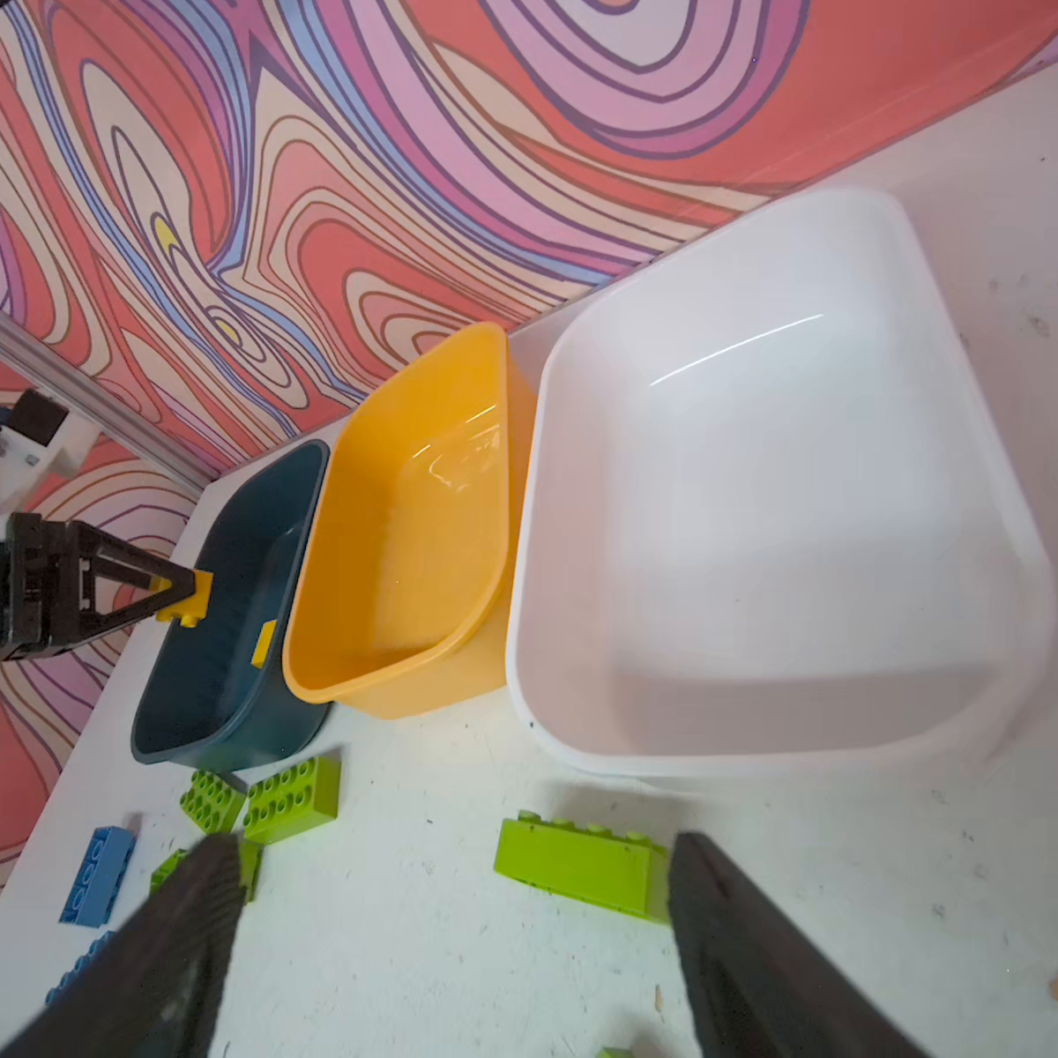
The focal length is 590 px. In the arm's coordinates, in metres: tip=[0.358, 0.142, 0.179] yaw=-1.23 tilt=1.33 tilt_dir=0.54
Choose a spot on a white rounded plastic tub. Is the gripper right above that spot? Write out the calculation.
White rounded plastic tub: pixel (788, 592)
Going straight down, the gripper lands at: (768, 1014)
Offset right in the image ≈ 0.059 m
Offset up in the image ≈ 0.125 m
Image right, in the arm's axes = (cos(yaw), sin(yaw)) = (cos(-1.23), sin(-1.23)) = (0.334, -0.942)
Image up, in the arm's axes = (-sin(yaw), cos(yaw)) = (0.942, 0.334)
Move = offset right × image right + offset up × image up = 0.059 × (0.334, -0.942) + 0.125 × (0.942, 0.334) = (0.137, -0.014) m
Target = tip + move = (0.358, 0.142) + (0.137, -0.014) = (0.495, 0.128) m
Length of the move = √(0.137² + (-0.014)²) = 0.138 m
Lined up (within 0.02 m)? 0.138 ≥ 0.02, so no
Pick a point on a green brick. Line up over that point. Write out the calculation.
Green brick: pixel (599, 868)
Going straight down, the gripper lands at: (768, 1014)
Offset right in the image ≈ -0.034 m
Offset up in the image ≈ 0.039 m
Image right, in the arm's axes = (cos(yaw), sin(yaw)) = (cos(-1.23), sin(-1.23)) = (0.334, -0.942)
Image up, in the arm's axes = (-sin(yaw), cos(yaw)) = (0.942, 0.334)
Move = offset right × image right + offset up × image up = -0.034 × (0.334, -0.942) + 0.039 × (0.942, 0.334) = (0.025, 0.045) m
Target = tip + move = (0.358, 0.142) + (0.025, 0.045) = (0.383, 0.187) m
Length of the move = √(0.025² + 0.045²) = 0.051 m
Lined up before moving (within 0.02 m)? 0.051 ≥ 0.02, so no
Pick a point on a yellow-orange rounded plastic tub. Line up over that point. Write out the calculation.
Yellow-orange rounded plastic tub: pixel (400, 611)
Going straight down, the gripper lands at: (768, 1014)
Offset right in the image ≈ -0.159 m
Offset up in the image ≈ 0.222 m
Image right, in the arm's axes = (cos(yaw), sin(yaw)) = (cos(-1.23), sin(-1.23)) = (0.334, -0.942)
Image up, in the arm's axes = (-sin(yaw), cos(yaw)) = (0.942, 0.334)
Move = offset right × image right + offset up × image up = -0.159 × (0.334, -0.942) + 0.222 × (0.942, 0.334) = (0.156, 0.224) m
Target = tip + move = (0.358, 0.142) + (0.156, 0.224) = (0.514, 0.366) m
Length of the move = √(0.156² + 0.224²) = 0.273 m
Lined up before moving (within 0.02 m)? 0.273 ≥ 0.02, so no
